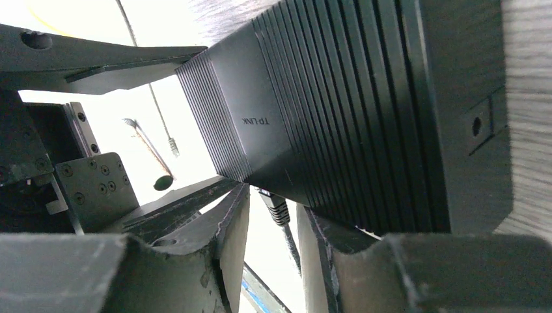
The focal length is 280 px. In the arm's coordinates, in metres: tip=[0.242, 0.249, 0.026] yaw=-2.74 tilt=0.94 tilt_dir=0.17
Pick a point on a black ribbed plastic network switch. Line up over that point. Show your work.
Black ribbed plastic network switch: at (345, 96)
Going straight down, the gripper lands at: (271, 189)
Gap right in the picture ≈ 0.047 m
Gap up in the picture ≈ 0.078 m
Picture right, in the arm's axes = (cos(yaw), sin(yaw)) = (cos(-2.74), sin(-2.74)) = (-0.920, -0.391)
Picture up, in the arm's axes = (-sin(yaw), cos(yaw)) = (0.391, -0.920)
Move = gap right × picture right + gap up × picture up = 0.047 × (-0.920, -0.391) + 0.078 × (0.391, -0.920) = (-0.013, -0.090) m
Goal = tip + move = (0.242, 0.249) + (-0.013, -0.090) = (0.229, 0.159) m
Distance to move = √((-0.013)² + (-0.090)²) = 0.091 m
Lined up already (within 0.02 m)? 0.091 ≥ 0.02, so no
